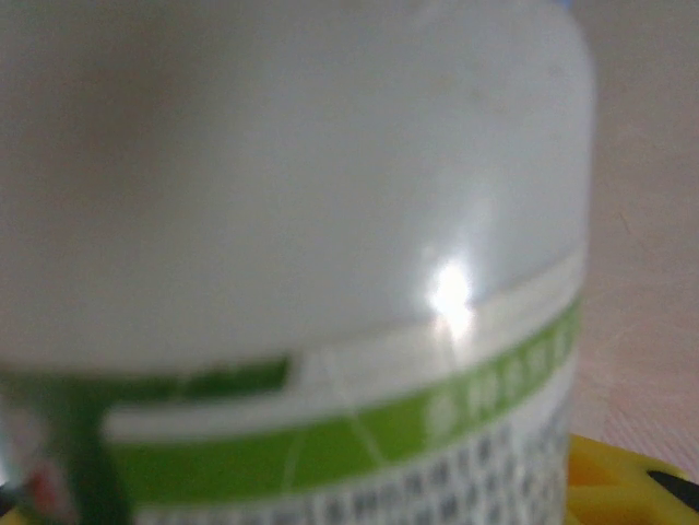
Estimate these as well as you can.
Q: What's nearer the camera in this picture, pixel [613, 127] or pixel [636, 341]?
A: pixel [613, 127]
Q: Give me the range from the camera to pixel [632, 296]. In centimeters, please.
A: 13.4
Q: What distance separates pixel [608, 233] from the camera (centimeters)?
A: 11.2
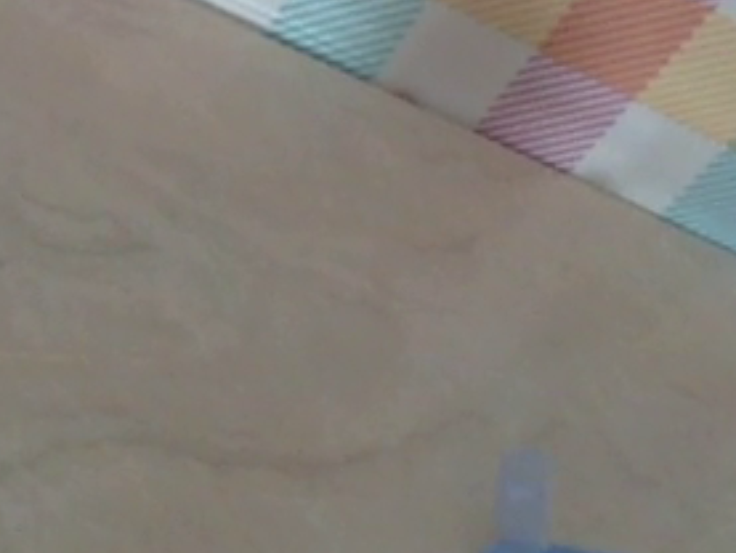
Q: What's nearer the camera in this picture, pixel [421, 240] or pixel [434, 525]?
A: pixel [434, 525]
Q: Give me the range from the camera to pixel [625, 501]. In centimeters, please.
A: 60.7
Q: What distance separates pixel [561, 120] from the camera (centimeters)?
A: 78.4
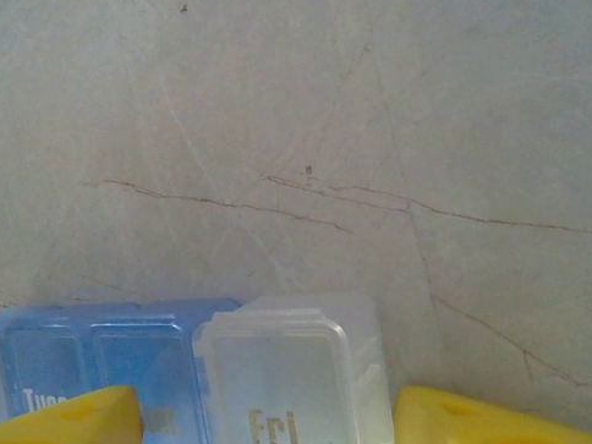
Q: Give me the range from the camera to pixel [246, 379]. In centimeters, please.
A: 8.1
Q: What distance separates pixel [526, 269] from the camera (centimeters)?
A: 8.3
